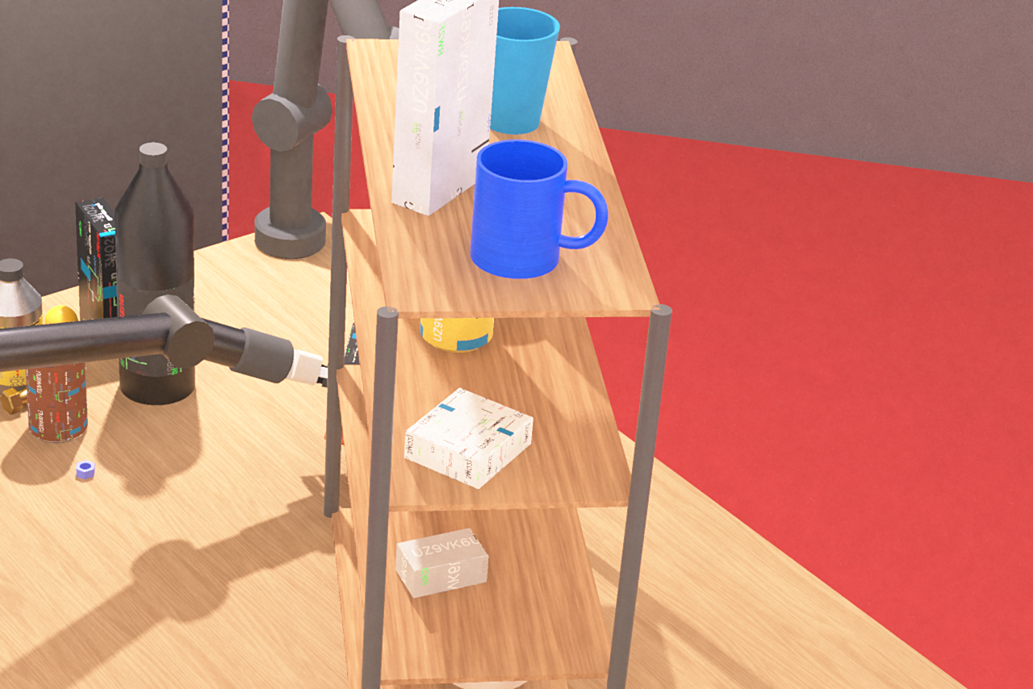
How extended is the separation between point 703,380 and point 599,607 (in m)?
2.253

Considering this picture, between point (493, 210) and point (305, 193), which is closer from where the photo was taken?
point (493, 210)

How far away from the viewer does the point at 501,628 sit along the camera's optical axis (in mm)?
2018

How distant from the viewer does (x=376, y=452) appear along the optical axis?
1.811m

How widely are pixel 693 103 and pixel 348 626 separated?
2.970 m

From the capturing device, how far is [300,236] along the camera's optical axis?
2907 mm

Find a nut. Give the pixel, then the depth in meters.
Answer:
(85, 469), 2.486 meters

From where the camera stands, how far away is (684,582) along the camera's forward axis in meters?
2.407

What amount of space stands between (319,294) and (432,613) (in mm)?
894

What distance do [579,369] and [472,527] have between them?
205 millimetres

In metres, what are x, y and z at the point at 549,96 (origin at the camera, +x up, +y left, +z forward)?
(0.229, -0.030, 2.091)

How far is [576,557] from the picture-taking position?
211.5 centimetres

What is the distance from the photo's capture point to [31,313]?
8.424 ft

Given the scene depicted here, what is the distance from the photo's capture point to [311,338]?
2.765 metres

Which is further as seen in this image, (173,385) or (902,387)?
(902,387)

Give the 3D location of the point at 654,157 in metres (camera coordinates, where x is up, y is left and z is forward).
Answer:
(0.417, -0.307, 5.048)

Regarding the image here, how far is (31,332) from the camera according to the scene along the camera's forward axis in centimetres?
222.8

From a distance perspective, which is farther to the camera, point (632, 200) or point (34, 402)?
point (632, 200)
